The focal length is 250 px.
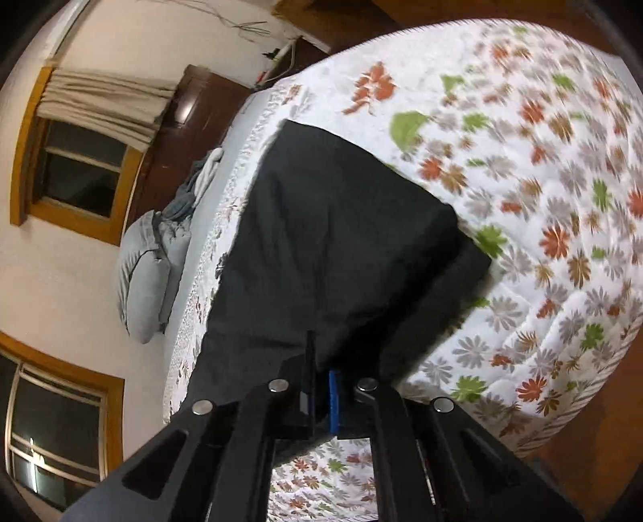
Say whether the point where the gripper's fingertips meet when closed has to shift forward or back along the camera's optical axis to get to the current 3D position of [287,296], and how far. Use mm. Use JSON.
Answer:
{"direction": "forward", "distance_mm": 64}

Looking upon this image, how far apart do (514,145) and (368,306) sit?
0.11 metres

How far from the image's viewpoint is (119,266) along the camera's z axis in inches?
44.70

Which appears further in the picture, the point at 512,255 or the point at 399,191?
the point at 399,191

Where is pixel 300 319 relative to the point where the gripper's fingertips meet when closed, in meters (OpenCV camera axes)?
(-0.016, -0.003, 0.047)

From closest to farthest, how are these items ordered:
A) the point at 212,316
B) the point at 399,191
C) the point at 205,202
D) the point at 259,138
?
the point at 399,191
the point at 212,316
the point at 259,138
the point at 205,202

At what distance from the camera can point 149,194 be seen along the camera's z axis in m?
1.62

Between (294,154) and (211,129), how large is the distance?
1779 millimetres

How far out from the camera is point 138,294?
1176 mm

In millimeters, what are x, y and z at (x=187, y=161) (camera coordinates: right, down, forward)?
(-1038, -871, 1575)

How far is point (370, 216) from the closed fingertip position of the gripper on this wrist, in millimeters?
76

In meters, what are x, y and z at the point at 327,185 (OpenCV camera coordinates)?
(0.005, -0.066, 0.178)

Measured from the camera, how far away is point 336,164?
6.98 inches

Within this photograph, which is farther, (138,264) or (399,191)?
(138,264)

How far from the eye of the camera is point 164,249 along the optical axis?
1222 millimetres

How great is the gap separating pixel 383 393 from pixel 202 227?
109.7 cm

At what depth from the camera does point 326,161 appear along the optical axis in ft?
0.61

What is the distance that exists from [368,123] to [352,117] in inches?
1.22

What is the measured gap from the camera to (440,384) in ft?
0.30

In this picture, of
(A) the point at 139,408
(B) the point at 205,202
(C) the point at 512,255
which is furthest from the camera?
(A) the point at 139,408

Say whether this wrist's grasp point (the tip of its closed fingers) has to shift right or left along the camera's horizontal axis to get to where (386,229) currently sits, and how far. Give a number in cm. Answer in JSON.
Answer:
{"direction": "right", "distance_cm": 3.4}

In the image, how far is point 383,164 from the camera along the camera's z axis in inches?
5.68

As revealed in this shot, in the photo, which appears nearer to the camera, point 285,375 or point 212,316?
point 285,375

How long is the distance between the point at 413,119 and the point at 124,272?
1604 millimetres

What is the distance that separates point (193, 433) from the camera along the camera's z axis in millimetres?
51

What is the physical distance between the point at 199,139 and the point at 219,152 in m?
0.63

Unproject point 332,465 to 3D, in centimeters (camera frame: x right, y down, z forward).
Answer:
(0.8, 12.6, 12.6)
